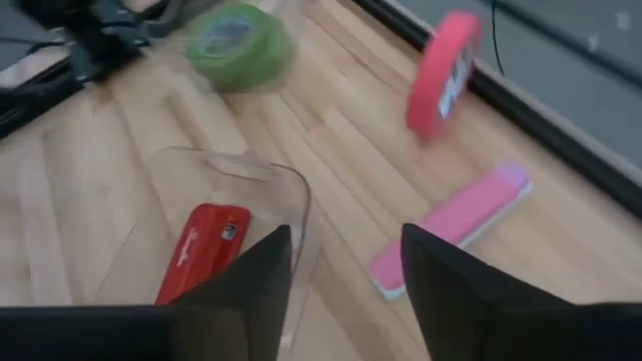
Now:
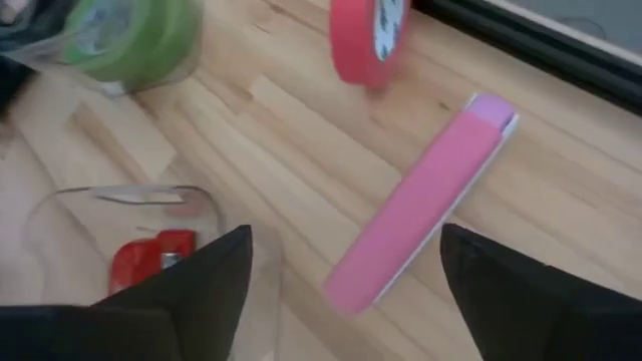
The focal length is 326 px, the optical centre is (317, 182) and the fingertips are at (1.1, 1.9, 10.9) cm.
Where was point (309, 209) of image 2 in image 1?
[350, 215]
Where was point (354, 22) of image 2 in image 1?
[431, 89]
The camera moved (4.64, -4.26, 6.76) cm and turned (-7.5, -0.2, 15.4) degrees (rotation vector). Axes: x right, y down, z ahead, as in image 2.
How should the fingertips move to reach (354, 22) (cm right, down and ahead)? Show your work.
Match in image 1: (431, 89)
Lens distortion: small
Without the rotation = (431, 89) rotated by (7.5, 0.2, -15.4) degrees = (402, 12)
Shift in x = 402 - 354 = 48 px
Pixels from centre = 402 - 317 = 85 px
Depth = (focal length × move right - pixels from centre × move ahead) / shift = (326 × 4.64 - 85 × 6.76) / 48 = (1512.64 - 574.6) / 48 = 938.04 / 48 = 19.5 cm
Right of the camera = (x - centre x) × depth / focal length = (354 - 317) × 19.5 / 326 = 2.2 cm
Down from the camera = (y - centre y) × depth / focal length = (22 - 182) × 19.5 / 326 = -9.6 cm
Offset = (right, down, depth) - fingertips = (2.2, -9.6, 19.5) - (1.1, 1.9, 10.9) = (1.1, -11.5, 8.6) cm
Would closing now pinch that exact spot? no
